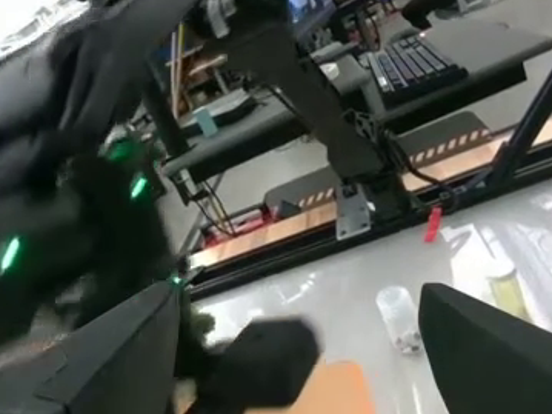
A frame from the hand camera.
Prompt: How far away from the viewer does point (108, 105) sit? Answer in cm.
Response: Roughly 24.7cm from the viewpoint.

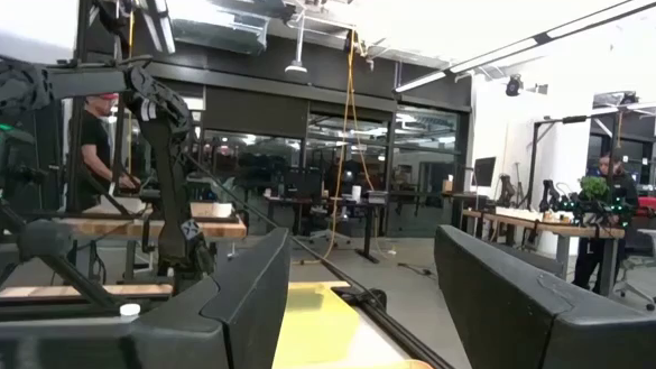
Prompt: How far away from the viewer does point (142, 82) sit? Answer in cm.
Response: Roughly 56.2cm from the viewpoint.

